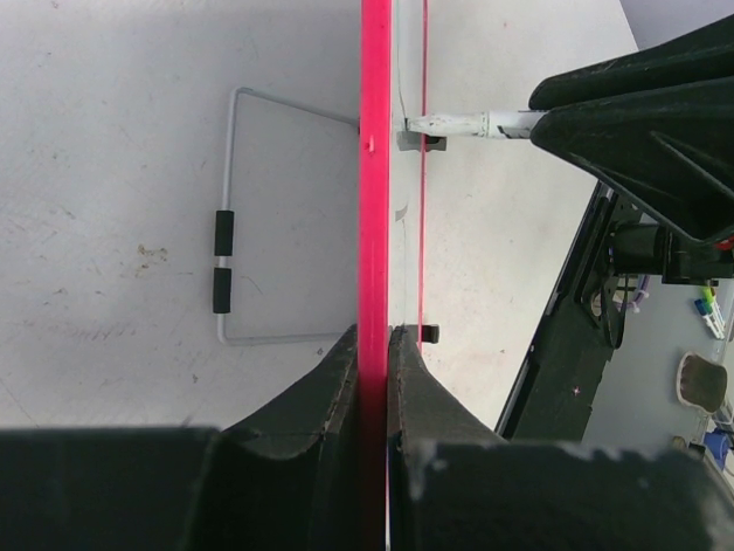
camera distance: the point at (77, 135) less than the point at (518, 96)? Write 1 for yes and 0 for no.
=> 1
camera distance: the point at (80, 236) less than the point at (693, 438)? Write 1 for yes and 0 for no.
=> 1
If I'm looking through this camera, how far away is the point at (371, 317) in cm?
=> 10.6cm
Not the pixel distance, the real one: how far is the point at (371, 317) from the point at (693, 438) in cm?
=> 98.5cm
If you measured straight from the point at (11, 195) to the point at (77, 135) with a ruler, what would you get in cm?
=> 4.2cm
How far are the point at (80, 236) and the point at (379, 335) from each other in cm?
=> 21.4cm
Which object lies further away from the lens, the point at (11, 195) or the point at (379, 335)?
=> the point at (11, 195)
